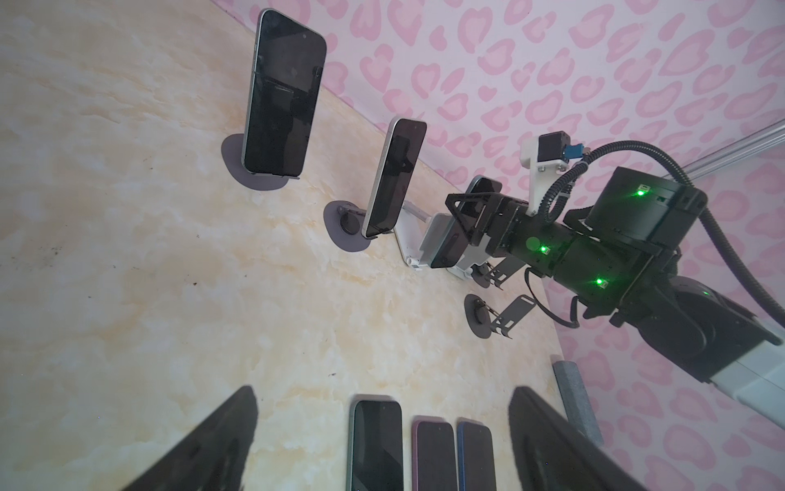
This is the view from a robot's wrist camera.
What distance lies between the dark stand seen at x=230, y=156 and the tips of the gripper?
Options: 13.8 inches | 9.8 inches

13.8 inches

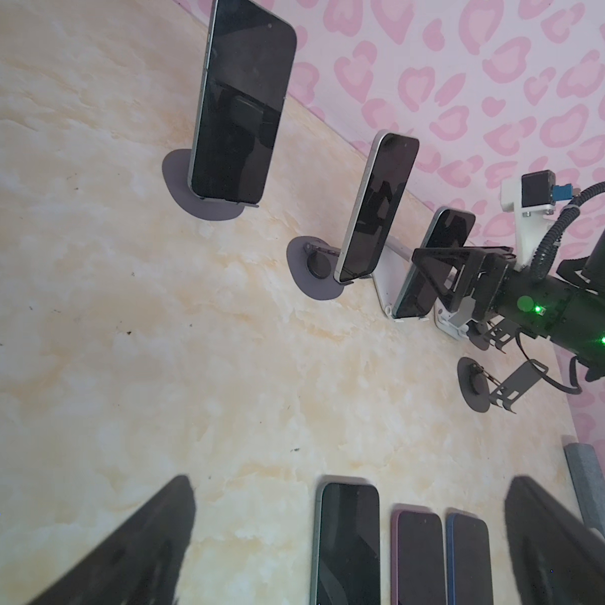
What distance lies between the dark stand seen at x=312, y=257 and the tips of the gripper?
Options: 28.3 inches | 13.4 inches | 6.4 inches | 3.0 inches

13.4 inches

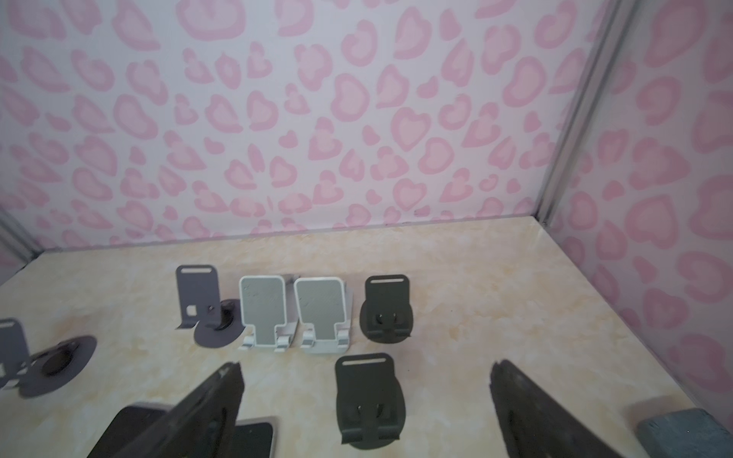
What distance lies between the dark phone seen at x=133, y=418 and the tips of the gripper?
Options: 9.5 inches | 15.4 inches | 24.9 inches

15.4 inches

